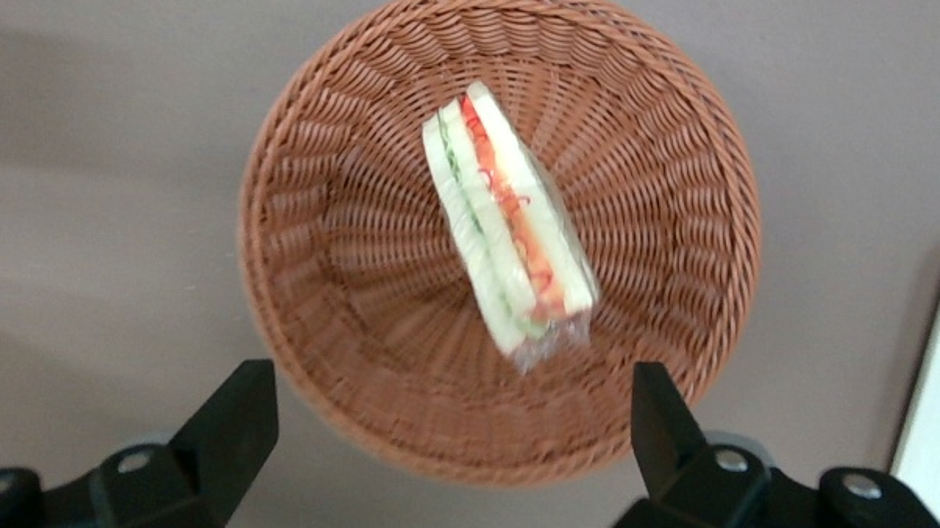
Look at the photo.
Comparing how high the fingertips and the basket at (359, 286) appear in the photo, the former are lower.
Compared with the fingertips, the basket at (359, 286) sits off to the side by 0.08 metres left.
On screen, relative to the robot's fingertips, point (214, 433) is lower.
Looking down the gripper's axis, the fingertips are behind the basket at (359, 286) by 0.22 metres.
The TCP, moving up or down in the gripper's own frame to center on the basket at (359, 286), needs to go 0.05 metres down.
